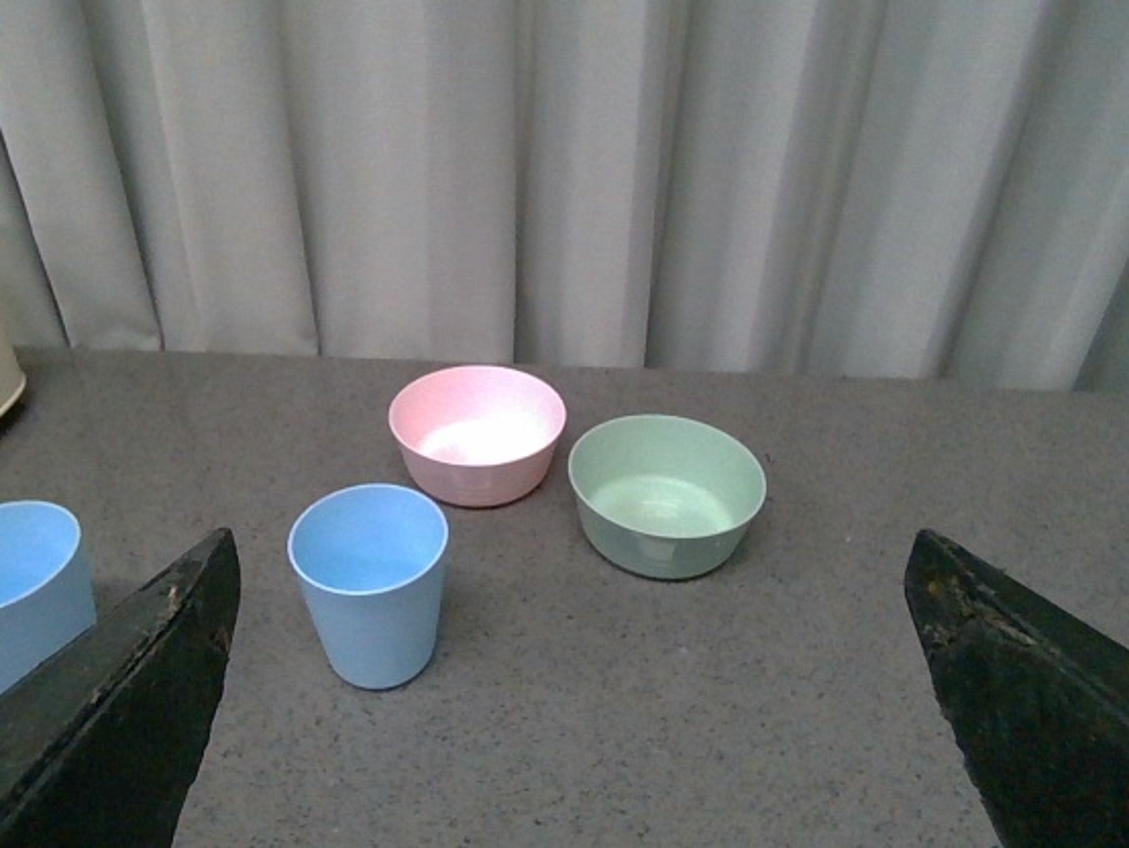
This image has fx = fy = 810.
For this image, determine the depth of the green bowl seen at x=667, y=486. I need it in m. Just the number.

0.549

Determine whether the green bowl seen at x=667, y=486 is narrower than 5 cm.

No

